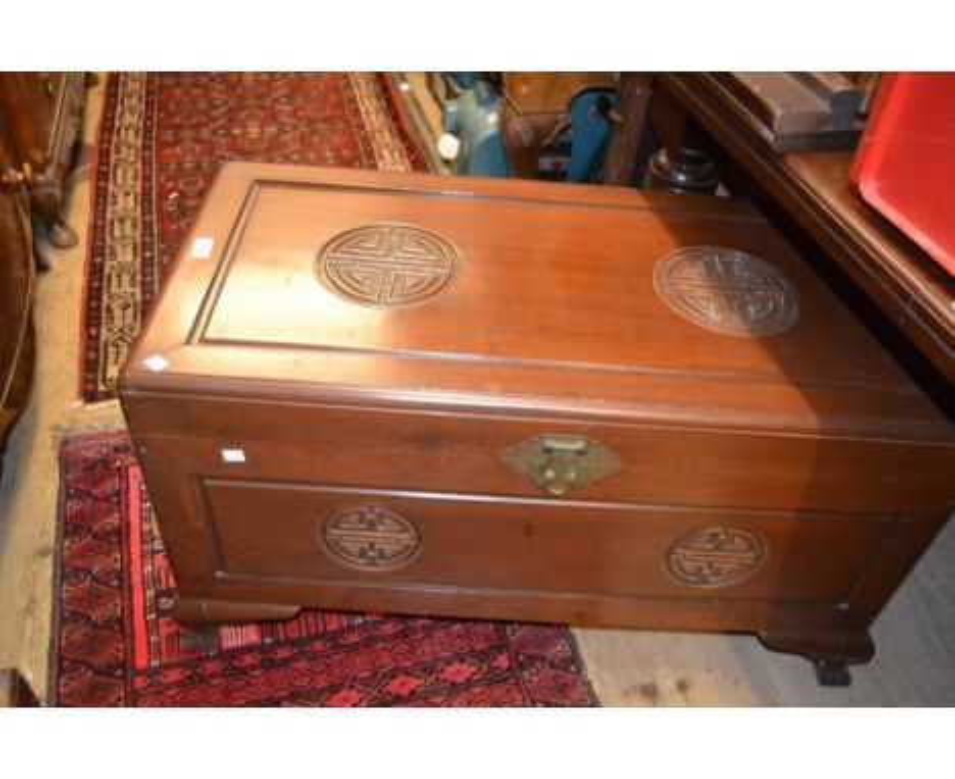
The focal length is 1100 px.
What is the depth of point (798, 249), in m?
1.401
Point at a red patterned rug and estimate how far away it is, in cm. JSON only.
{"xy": [264, 653], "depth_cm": 143.8}
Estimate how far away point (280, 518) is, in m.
1.272
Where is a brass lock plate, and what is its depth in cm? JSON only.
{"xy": [562, 461], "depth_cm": 117.7}
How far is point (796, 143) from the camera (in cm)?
117.6
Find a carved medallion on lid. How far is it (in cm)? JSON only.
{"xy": [727, 290], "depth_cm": 130.1}
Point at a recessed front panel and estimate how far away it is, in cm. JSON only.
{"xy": [535, 545], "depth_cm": 128.8}
